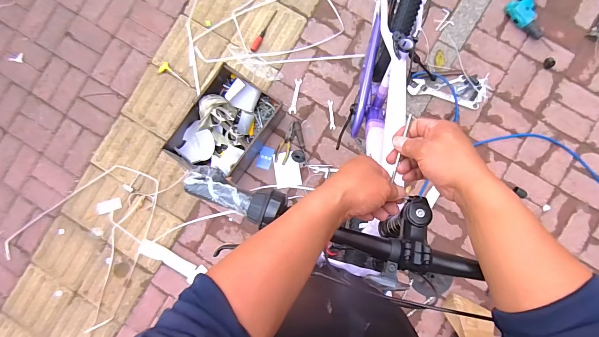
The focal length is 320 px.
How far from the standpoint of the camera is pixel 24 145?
1.38 metres

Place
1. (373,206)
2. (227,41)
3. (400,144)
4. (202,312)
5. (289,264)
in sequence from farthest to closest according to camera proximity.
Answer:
(227,41), (400,144), (373,206), (289,264), (202,312)

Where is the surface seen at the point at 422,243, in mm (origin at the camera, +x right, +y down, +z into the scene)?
(160, 97, 415)

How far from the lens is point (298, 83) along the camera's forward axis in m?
1.34

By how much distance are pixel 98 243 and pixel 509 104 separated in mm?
1754

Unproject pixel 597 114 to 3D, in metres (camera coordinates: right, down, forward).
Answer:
(1.148, -0.207, 1.234)

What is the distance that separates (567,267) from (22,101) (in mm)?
1877

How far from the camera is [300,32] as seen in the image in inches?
53.42

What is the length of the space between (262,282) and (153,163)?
3.947ft

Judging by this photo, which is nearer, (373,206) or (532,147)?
(373,206)

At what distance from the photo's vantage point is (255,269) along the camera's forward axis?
309mm

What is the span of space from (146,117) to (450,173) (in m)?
1.30

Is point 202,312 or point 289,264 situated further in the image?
point 289,264

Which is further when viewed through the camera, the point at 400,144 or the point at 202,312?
the point at 400,144

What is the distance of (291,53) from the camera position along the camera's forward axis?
1342 millimetres

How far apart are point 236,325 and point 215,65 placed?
4.127ft

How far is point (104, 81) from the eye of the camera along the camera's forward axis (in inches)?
54.00

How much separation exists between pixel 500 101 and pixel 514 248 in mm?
1144

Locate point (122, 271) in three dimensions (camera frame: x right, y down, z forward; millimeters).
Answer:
(-722, 421, 1307)

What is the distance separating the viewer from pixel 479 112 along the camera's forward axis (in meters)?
1.28

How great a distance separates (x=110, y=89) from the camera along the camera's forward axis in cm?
136.8

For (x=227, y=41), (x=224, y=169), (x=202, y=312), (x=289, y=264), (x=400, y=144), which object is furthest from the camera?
(x=227, y=41)

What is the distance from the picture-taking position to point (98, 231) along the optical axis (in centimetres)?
134.0
